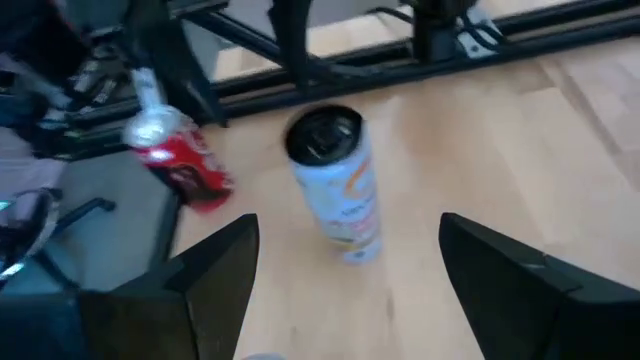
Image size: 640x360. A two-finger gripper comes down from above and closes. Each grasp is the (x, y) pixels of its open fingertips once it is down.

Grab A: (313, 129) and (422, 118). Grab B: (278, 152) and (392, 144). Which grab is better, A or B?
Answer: B

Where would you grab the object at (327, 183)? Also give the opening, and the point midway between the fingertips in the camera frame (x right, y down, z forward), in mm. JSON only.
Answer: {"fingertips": [[281, 180], [385, 147]], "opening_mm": 78, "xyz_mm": [10, -11, 234]}

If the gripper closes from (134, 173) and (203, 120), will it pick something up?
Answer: Yes

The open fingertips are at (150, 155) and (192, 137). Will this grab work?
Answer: No

